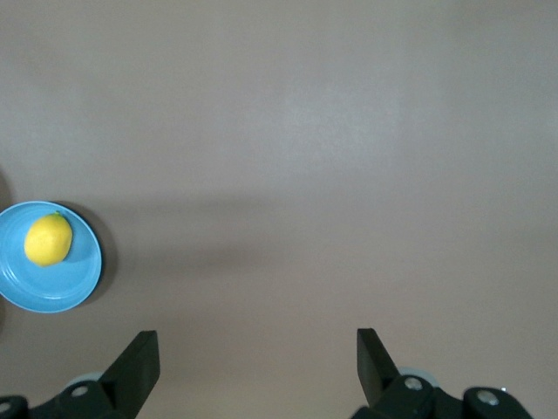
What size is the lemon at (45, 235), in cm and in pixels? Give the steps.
Physical size: about 7.8 cm
Edge pixels: (37, 219), (59, 262)
Size in the image = sqrt((59 - 37)^2 + (262 - 219)^2) = 48 px
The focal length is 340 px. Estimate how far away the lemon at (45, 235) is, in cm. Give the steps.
Depth = focal length * physical size / size in the image = 340 * 7.8 / 48 = 55.2 cm
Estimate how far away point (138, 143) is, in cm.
57.6
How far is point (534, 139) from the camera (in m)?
0.589
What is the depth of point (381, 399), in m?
0.100
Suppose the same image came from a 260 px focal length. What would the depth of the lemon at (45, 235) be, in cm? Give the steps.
Depth = focal length * physical size / size in the image = 260 * 7.8 / 48 = 42.2 cm
